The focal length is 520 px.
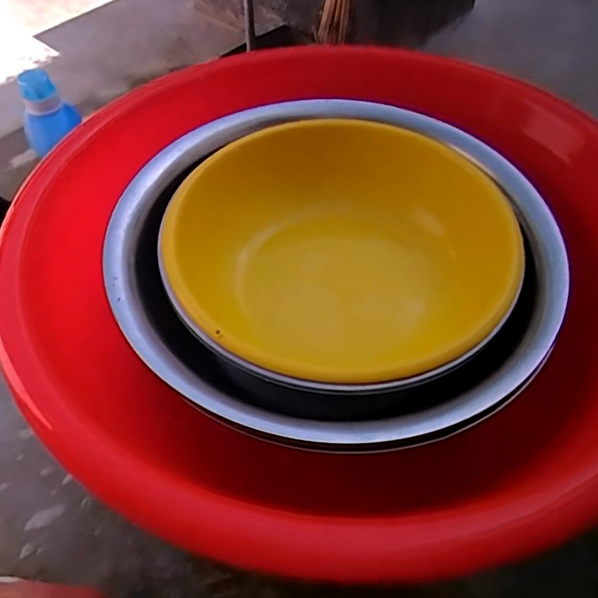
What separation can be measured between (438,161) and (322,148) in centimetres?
14.8

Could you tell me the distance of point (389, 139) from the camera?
671mm

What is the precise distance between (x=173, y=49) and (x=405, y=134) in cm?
103.5

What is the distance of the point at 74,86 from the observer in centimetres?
143.4

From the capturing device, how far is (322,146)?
0.679 meters

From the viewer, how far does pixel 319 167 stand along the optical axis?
687 millimetres

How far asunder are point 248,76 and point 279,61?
0.165 ft

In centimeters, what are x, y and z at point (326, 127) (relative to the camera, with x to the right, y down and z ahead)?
(3.6, -22.0, 67.3)

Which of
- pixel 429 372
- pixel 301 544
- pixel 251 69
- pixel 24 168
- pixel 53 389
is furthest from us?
pixel 24 168

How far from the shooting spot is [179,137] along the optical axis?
0.649 meters

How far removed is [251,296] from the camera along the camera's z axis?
2.323 feet

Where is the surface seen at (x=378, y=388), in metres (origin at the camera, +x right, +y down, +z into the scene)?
(0.069, 0.078, 0.454)

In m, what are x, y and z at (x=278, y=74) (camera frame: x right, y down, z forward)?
(-0.027, -0.290, 0.676)

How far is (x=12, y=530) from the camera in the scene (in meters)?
0.730

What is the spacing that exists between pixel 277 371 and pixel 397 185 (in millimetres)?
336

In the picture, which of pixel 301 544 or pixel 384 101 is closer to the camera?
pixel 301 544

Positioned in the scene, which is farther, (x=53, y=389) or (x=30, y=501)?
(x=30, y=501)

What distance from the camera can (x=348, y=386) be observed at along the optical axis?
44.9 cm

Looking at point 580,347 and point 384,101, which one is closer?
point 580,347

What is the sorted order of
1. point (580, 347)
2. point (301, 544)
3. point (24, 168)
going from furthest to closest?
point (24, 168)
point (580, 347)
point (301, 544)

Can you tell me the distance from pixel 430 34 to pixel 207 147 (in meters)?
1.271

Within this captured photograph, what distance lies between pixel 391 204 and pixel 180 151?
0.898 ft

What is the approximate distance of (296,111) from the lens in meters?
0.690
